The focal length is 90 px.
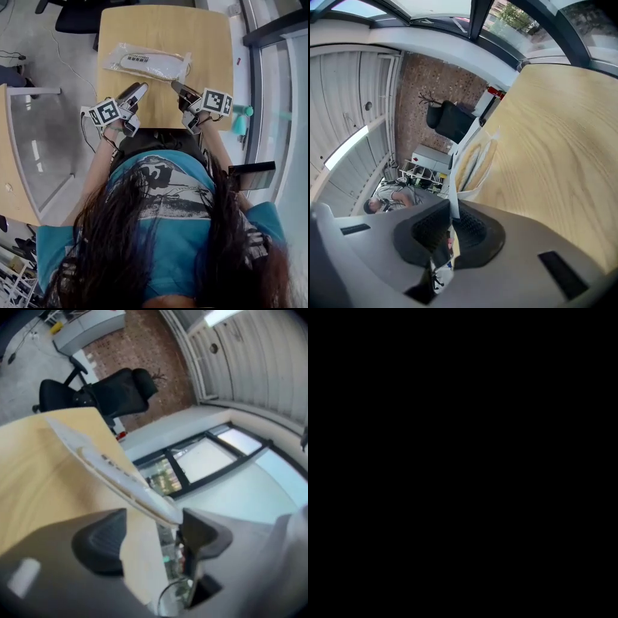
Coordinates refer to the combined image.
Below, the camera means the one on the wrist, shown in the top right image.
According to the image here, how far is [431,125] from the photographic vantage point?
1070 millimetres

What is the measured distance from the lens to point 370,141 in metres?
1.929

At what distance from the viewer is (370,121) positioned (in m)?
1.658

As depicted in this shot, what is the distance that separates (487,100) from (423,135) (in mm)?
2198

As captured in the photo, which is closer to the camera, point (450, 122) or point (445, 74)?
point (450, 122)

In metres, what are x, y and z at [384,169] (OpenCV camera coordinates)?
(-3.558, 0.723, 3.211)

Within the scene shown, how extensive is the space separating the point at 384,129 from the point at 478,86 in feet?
10.705

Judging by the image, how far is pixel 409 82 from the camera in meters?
1.731

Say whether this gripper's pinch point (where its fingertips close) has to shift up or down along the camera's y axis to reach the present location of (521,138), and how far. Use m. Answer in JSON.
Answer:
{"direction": "up", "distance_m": 0.097}

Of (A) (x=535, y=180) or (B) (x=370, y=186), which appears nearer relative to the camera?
(A) (x=535, y=180)

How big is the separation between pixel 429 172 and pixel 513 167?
4174 millimetres

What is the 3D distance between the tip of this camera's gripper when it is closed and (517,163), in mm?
186

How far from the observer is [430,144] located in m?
3.100

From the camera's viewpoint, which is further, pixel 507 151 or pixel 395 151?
pixel 395 151

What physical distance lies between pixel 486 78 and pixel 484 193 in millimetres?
1994

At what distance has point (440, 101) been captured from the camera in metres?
2.137

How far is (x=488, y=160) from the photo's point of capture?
1.029 feet

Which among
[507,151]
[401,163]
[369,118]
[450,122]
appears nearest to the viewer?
[507,151]

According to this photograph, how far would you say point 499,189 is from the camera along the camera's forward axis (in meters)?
0.228

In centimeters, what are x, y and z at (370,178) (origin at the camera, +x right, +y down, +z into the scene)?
(-334.5, 91.4, 226.8)

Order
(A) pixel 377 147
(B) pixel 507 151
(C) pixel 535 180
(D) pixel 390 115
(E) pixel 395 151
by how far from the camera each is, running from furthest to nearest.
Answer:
(E) pixel 395 151
(A) pixel 377 147
(D) pixel 390 115
(B) pixel 507 151
(C) pixel 535 180

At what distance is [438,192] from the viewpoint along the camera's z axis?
143.41 inches

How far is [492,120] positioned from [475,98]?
2.111 metres

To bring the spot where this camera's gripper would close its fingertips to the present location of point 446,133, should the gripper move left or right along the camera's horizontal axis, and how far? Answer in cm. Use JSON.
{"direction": "left", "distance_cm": 21.1}

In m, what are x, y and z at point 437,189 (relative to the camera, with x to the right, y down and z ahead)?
(-1.144, 1.543, 3.706)

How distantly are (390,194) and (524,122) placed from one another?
4.394 ft

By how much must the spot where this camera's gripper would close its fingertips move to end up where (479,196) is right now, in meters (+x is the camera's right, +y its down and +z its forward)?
(0.074, 0.087, 0.189)
